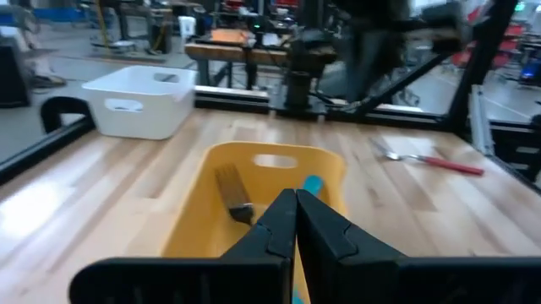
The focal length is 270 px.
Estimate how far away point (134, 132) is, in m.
0.444
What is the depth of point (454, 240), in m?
0.310
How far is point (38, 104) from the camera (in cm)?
279.7
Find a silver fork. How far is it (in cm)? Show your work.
Position in the image: (233, 193)
Edges: (222, 165), (246, 223)
Size in the image = √((246 − 222)² + (223 − 165)²) = 63 px
Real size ≈ 7.0 cm
Depth = focal length × real size ÷ size in the image = 270 × 7.0 ÷ 63 = 30.0 cm
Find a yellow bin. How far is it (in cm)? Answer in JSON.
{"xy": [205, 233], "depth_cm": 25.6}
